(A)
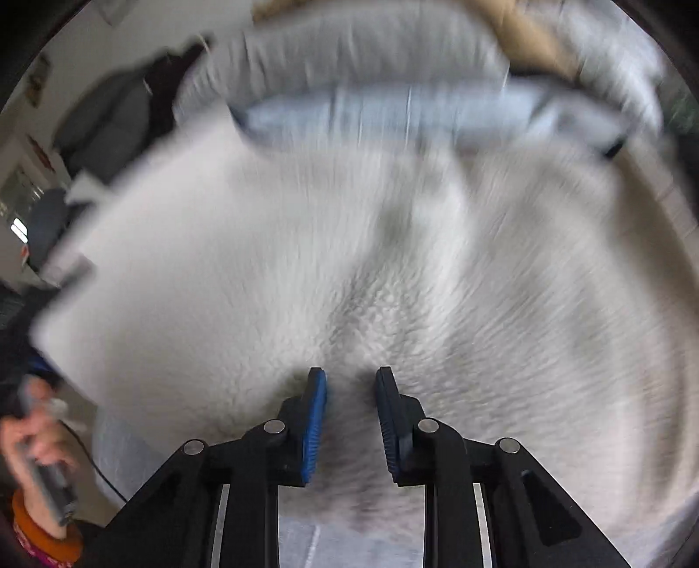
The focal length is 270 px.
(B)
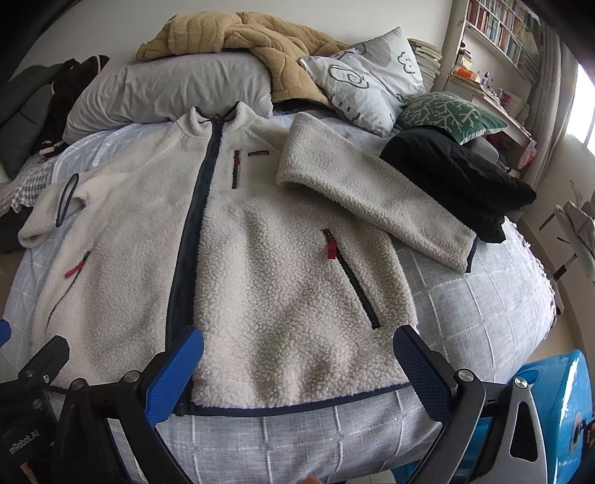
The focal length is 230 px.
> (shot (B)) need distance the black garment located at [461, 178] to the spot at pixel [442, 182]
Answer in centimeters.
I get 4 cm.
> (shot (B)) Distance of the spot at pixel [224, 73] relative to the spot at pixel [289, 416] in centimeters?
Best guess: 73 cm.
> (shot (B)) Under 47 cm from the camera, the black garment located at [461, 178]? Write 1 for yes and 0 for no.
1
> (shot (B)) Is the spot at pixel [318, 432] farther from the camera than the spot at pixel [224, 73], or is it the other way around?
The spot at pixel [224, 73] is deeper.
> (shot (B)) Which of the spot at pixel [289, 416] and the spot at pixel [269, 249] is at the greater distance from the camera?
The spot at pixel [269, 249] lies farther out.
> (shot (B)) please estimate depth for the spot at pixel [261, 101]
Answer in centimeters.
It's 49 cm away.
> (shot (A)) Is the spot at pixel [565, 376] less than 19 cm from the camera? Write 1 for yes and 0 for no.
1
